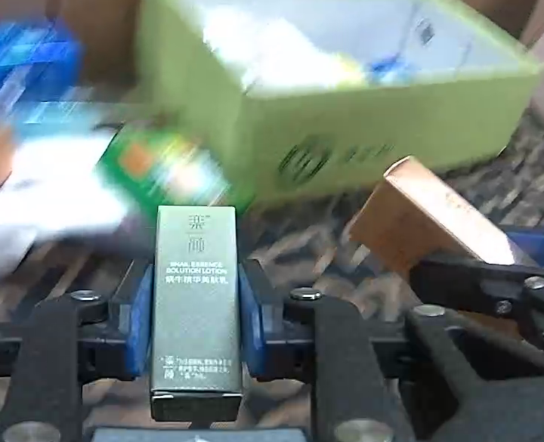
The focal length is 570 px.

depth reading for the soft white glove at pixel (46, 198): 24.5 centimetres
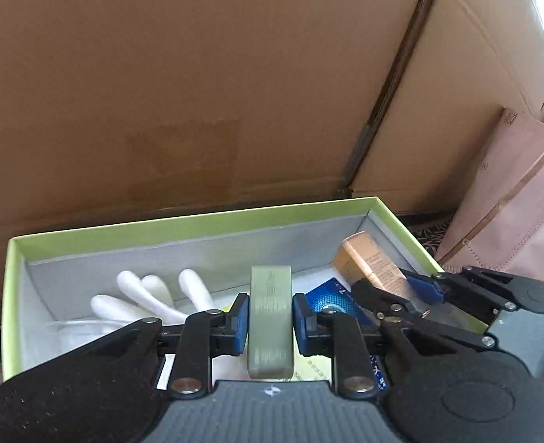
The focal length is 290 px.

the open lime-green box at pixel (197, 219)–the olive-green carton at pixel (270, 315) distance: 7.6 centimetres
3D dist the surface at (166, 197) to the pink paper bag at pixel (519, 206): 36.3 centimetres
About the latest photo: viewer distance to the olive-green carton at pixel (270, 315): 12.6 centimetres
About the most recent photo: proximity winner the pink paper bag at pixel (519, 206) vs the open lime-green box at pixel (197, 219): the open lime-green box
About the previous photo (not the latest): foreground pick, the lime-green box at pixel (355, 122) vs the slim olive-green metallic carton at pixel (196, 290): the slim olive-green metallic carton
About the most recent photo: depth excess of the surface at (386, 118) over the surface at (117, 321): 7.3 centimetres
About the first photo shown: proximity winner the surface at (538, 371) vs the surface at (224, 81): the surface at (538, 371)
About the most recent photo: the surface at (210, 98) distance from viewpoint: 14.7 centimetres
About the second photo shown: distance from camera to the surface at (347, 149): 24.2 centimetres
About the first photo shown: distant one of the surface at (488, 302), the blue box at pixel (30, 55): the blue box at pixel (30, 55)
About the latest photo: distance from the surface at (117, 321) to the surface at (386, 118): 25.9 centimetres
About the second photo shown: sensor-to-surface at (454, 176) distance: 37.8 centimetres
